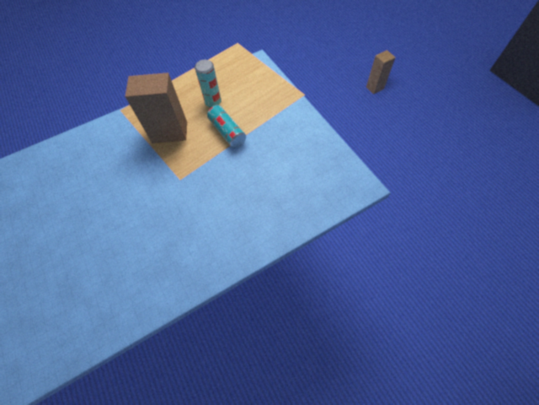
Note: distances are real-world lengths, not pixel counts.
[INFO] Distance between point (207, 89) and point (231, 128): 14.8 centimetres
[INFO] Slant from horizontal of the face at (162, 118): 90 deg
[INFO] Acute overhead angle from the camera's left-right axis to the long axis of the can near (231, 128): 54 deg
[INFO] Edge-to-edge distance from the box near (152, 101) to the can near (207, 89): 7.9 centimetres
